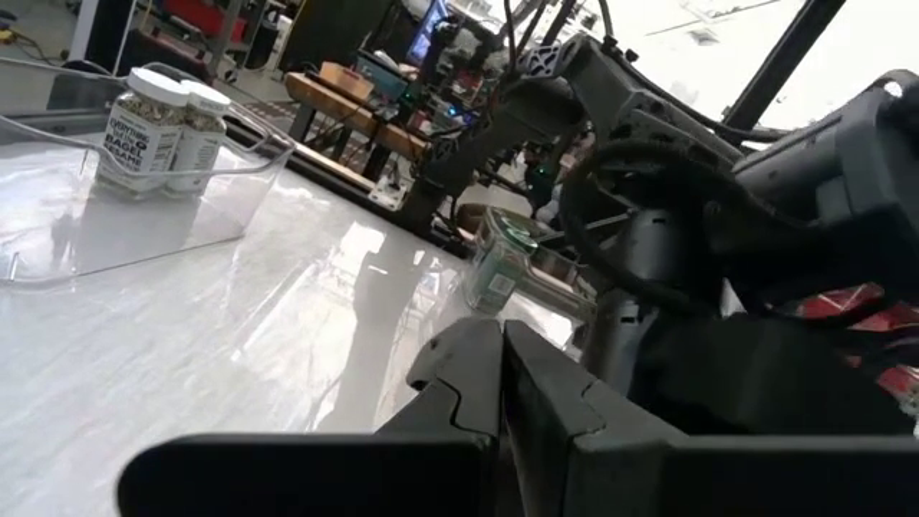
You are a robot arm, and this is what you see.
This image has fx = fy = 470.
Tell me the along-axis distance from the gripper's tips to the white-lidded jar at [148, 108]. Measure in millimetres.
~326 millimetres.
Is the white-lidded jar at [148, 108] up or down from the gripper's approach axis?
Up.
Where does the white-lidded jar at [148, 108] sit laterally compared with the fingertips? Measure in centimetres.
28.6 centimetres to the left.
